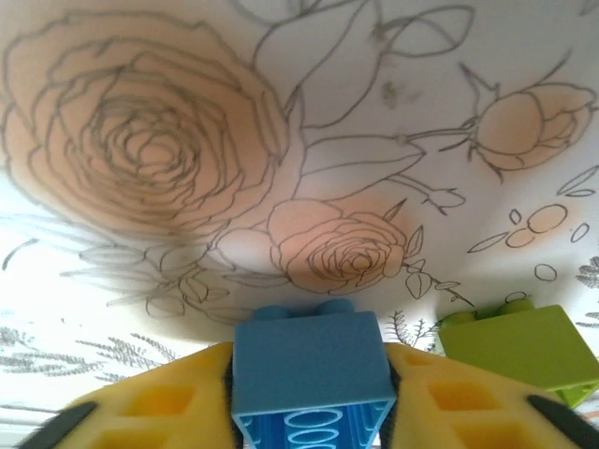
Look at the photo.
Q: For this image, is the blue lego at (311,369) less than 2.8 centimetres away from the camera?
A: nope
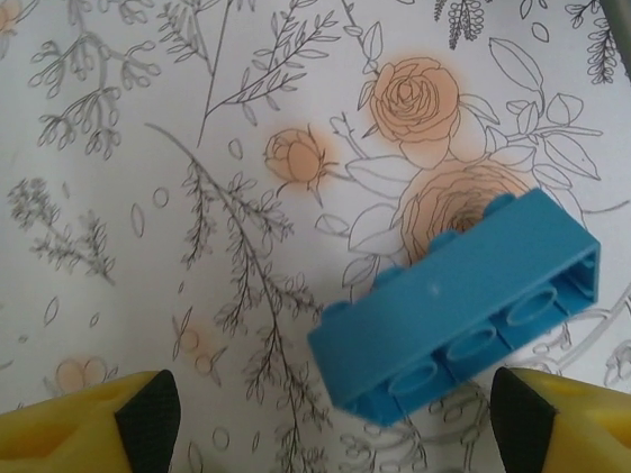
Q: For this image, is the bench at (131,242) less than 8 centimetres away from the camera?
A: nope
